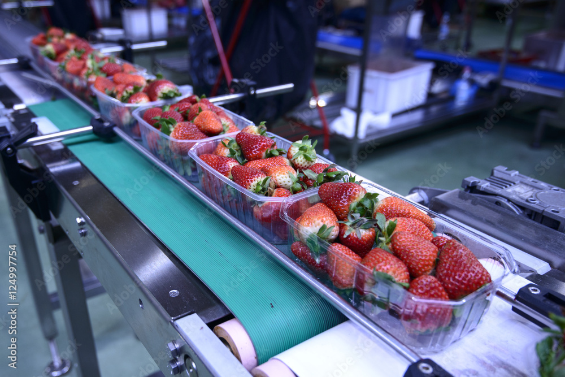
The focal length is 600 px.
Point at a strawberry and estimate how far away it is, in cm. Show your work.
Pixel: (401, 211)
Edge pixels: (377, 203), (434, 222)
Size in pixels = √((434 − 377)² + (222 − 203)²) = 60 px
True size ≈ 5.5 cm
Depth = focal length × true size ÷ size in pixels = 600 × 5.5 ÷ 60 = 55.0 cm
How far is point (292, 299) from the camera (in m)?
0.52
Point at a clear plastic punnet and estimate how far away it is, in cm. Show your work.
Pixel: (392, 296)
Edge pixels: (287, 240), (486, 311)
Size in pixels = √((486 − 287)² + (311 − 240)²) = 211 px
True size ≈ 16.3 cm
Depth = focal length × true size ÷ size in pixels = 600 × 16.3 ÷ 211 = 46.4 cm
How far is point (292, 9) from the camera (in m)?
1.32
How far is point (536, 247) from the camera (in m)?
0.58
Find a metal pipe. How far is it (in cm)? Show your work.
Pixel: (257, 93)
Edge pixels: (210, 101), (294, 86)
Size in pixels = √((294 − 210)² + (101 − 86)²) = 85 px
True size ≈ 12.7 cm
Depth = focal length × true size ÷ size in pixels = 600 × 12.7 ÷ 85 = 89.6 cm
